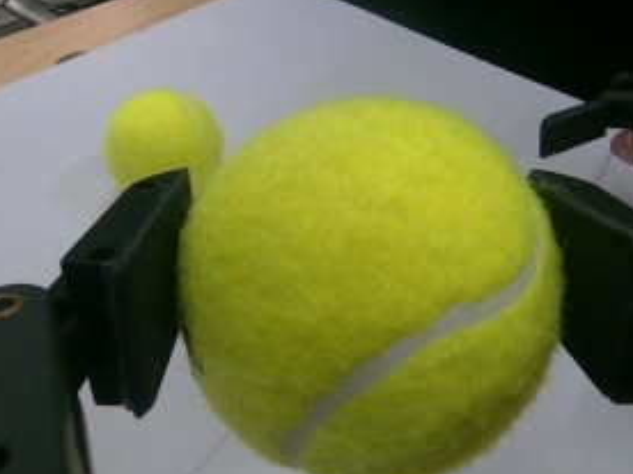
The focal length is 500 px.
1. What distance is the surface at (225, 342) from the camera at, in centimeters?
About 6.2 centimeters from the camera.
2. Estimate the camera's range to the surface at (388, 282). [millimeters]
56 millimeters from the camera.
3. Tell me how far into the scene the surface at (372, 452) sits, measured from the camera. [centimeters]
Looks like 6.1 centimeters.
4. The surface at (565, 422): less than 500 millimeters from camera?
Yep
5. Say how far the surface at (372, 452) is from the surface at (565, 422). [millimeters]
224 millimeters or so.
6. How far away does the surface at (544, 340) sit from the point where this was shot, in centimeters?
Maybe 6.7 centimeters.
